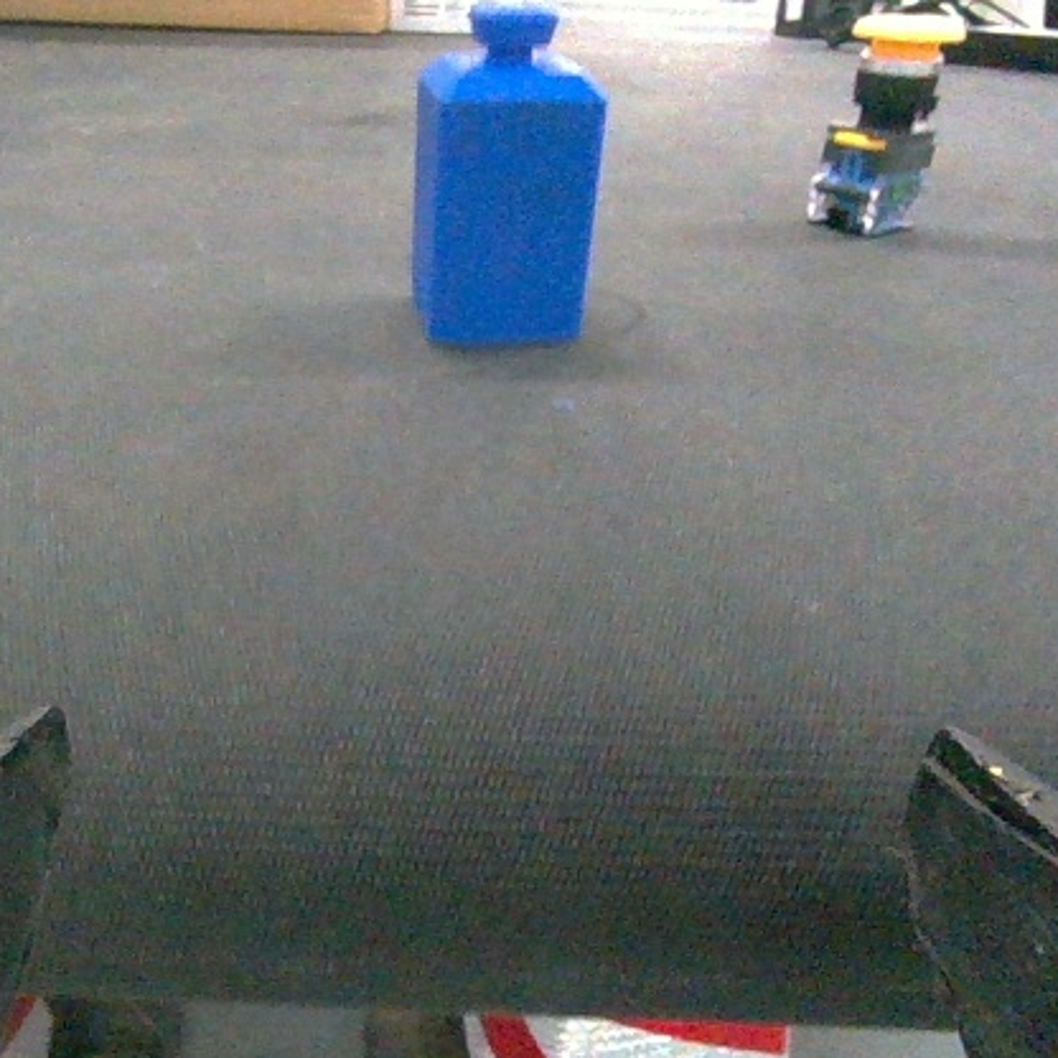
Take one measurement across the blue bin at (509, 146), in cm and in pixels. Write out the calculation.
Real size ≈ 9.0 cm
Endpoints: (504, 343), (514, 5)
Apparent size = √((514 − 504)² + (343 − 5)²) = 338 px
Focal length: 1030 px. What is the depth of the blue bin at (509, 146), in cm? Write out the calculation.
Depth = focal length × real size ÷ apparent size = 1030 × 9.0 ÷ 338 = 27.4 cm
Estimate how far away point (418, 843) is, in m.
0.17
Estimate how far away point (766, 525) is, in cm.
22.6
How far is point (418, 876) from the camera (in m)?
0.17
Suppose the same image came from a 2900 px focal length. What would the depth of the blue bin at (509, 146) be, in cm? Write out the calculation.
Depth = focal length × real size ÷ apparent size = 2900 × 9.0 ÷ 338 = 77.2 cm
